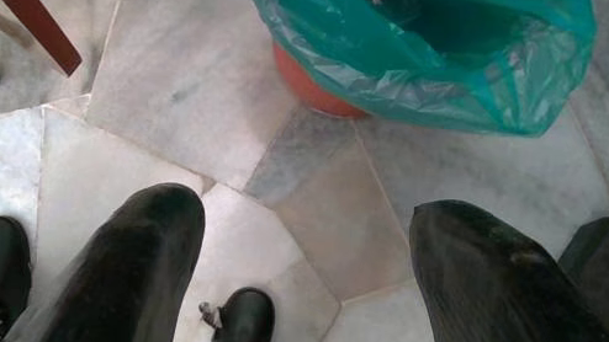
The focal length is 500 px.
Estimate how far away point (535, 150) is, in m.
0.67
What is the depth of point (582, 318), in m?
0.06
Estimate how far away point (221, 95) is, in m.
0.66
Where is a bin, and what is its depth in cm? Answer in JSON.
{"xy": [427, 4], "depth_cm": 58.4}
